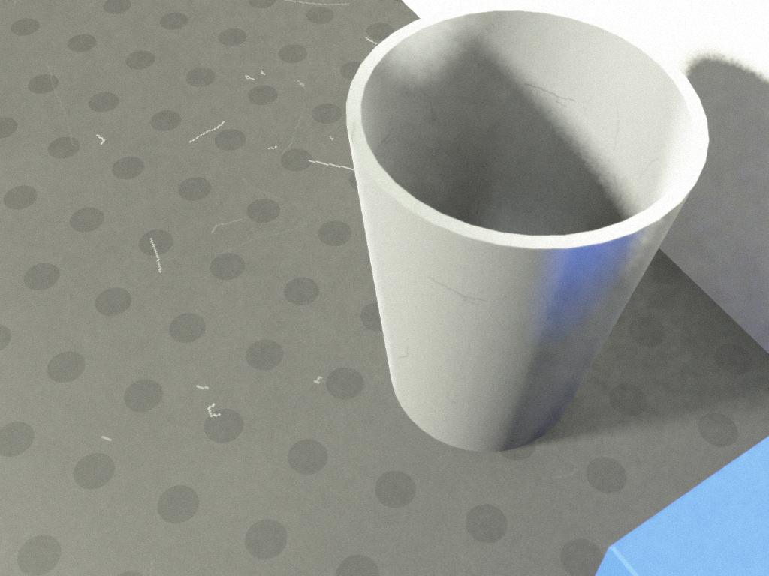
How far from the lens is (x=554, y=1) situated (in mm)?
300

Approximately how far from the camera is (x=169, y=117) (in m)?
0.340

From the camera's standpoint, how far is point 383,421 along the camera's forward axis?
0.267 metres

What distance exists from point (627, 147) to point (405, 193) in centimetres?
6.9

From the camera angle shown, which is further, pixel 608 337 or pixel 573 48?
pixel 608 337

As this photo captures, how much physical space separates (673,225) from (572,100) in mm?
80

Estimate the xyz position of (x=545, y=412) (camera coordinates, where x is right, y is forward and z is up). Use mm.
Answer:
(41, 247, -32)

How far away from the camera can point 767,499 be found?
0.213 m

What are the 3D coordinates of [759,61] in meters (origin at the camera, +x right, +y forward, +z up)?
(0.092, 0.239, 0.056)

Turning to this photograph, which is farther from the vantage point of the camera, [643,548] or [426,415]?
[426,415]

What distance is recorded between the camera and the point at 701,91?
26.1 centimetres

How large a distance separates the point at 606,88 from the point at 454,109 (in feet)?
0.120

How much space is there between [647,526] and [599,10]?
15.2cm

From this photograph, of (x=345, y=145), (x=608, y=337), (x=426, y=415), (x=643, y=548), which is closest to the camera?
(x=643, y=548)

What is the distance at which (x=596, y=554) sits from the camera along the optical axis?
24.4cm

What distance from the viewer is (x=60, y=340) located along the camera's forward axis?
0.924ft

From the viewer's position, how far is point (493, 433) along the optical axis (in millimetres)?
250

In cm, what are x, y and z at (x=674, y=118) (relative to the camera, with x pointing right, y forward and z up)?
(6.2, 20.8, 3.6)

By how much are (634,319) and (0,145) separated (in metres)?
0.217

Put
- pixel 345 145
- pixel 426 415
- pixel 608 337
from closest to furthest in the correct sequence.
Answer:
pixel 426 415, pixel 608 337, pixel 345 145

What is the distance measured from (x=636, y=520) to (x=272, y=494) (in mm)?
94

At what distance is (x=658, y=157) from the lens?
215 millimetres

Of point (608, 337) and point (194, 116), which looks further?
point (194, 116)
